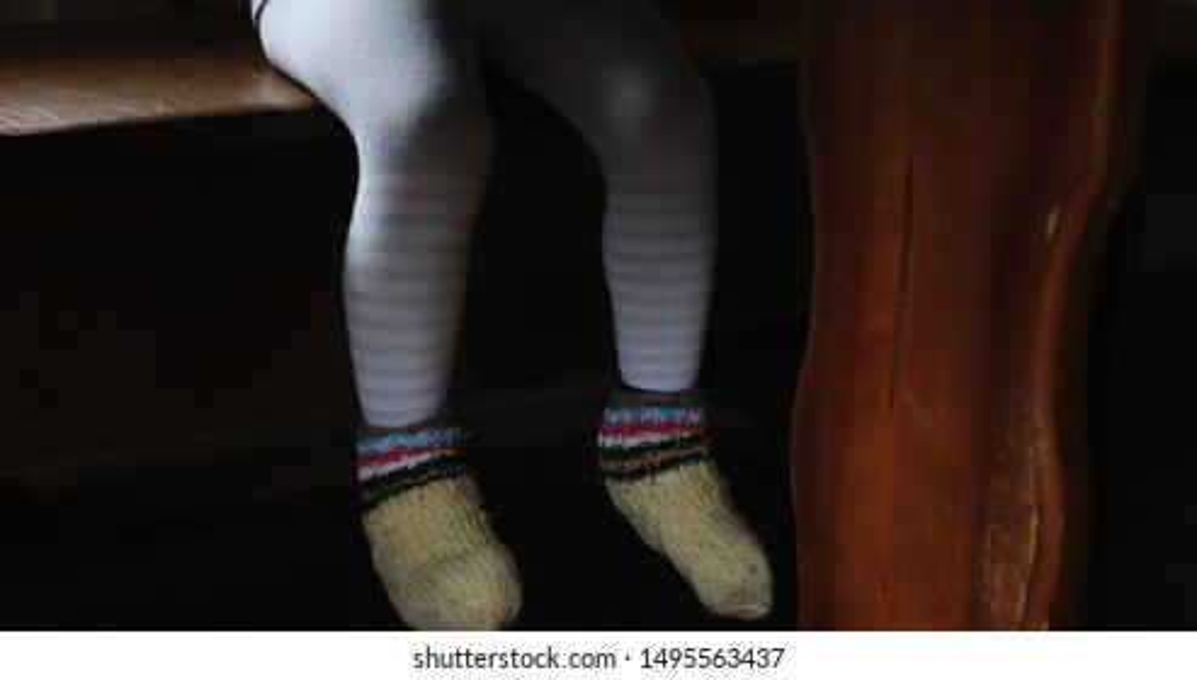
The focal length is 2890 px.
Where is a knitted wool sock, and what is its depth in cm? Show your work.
Location: (683, 499)
Endpoints: (617, 392), (753, 618)
Size in pixels = √((753 − 617)² + (618 − 392)²) = 264 px
True size ≈ 15.0 cm
Distance from the camera = focal length × true size / size in pixels = 2890 × 15.0 / 264 = 164.2 cm
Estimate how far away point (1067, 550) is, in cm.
136.4
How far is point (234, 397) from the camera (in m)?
1.672
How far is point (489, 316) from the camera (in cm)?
174.8
